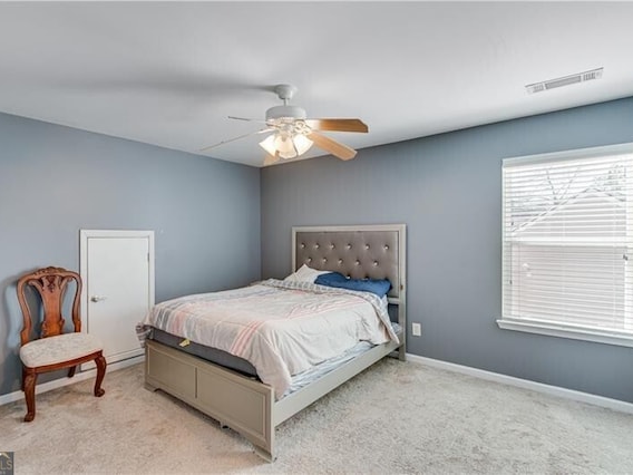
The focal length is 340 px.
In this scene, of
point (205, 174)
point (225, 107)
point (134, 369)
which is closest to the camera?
point (225, 107)

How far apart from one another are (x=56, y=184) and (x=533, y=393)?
4558 millimetres

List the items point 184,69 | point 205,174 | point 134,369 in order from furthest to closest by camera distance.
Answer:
point 205,174 → point 134,369 → point 184,69

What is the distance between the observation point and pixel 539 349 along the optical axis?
10.0 feet

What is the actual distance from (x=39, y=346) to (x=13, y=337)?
1.26ft

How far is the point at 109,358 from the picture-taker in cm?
336

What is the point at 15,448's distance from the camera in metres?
2.09

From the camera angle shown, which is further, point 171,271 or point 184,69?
point 171,271

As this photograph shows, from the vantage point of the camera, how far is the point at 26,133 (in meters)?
2.81

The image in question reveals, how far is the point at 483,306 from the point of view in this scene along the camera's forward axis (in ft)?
11.0

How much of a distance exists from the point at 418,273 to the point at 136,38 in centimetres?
317

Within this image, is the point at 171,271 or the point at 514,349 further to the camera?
the point at 171,271

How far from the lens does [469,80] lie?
2355 mm

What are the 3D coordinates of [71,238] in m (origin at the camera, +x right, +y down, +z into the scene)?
(-2.28, 0.01, 3.09)

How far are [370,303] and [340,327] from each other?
62 centimetres

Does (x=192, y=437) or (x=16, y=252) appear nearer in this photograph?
(x=192, y=437)

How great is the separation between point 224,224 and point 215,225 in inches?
5.8

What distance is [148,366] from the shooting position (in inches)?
116

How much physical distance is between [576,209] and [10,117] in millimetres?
4707

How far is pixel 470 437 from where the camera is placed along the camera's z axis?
7.69 ft

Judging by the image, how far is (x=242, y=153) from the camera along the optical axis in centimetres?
419

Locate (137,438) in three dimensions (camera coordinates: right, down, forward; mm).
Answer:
(-1191, 1337, 2232)

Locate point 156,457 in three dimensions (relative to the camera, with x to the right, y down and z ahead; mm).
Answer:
(-975, 1339, 2048)
